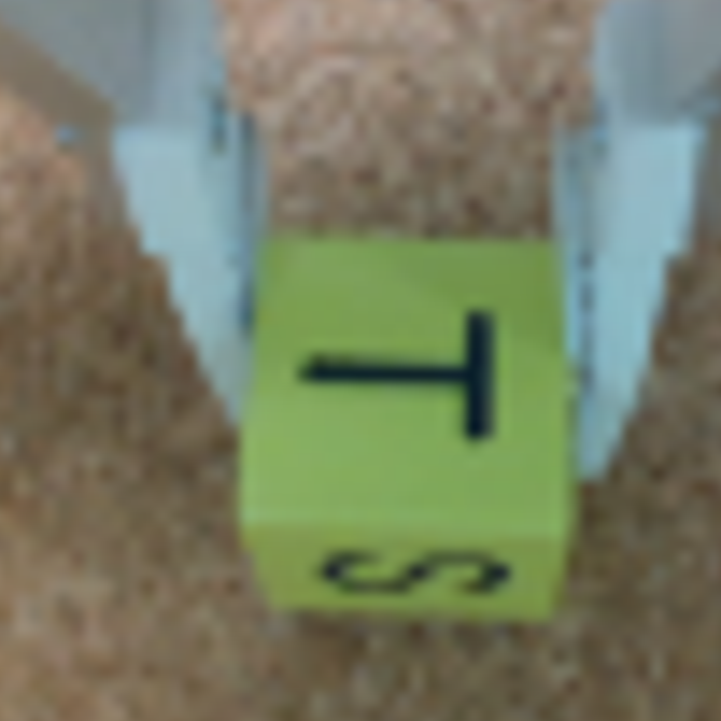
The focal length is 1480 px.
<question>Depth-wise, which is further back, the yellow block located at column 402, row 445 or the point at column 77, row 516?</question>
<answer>point at column 77, row 516</answer>
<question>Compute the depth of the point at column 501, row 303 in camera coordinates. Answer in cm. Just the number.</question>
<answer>15.1</answer>
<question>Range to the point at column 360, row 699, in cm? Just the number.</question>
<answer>17.7</answer>
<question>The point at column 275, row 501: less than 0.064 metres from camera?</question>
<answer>no</answer>
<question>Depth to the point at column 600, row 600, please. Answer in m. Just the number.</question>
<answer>0.179</answer>
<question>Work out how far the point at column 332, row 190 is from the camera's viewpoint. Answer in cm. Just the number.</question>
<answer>20.6</answer>
